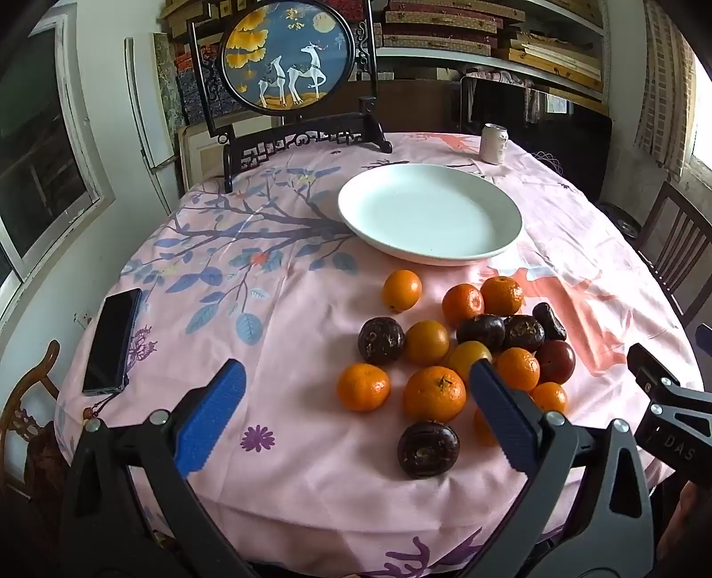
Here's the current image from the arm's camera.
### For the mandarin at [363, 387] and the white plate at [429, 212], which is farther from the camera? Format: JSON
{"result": "white plate"}

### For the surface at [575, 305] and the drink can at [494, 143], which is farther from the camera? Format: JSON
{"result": "drink can at [494, 143]"}

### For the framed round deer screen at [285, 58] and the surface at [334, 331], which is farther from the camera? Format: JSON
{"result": "framed round deer screen at [285, 58]"}

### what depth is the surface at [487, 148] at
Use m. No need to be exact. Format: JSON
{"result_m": 0.52}

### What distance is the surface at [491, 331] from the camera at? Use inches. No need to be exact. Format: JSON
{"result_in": 8}

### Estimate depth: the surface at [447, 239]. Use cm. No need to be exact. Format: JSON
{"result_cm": 32}

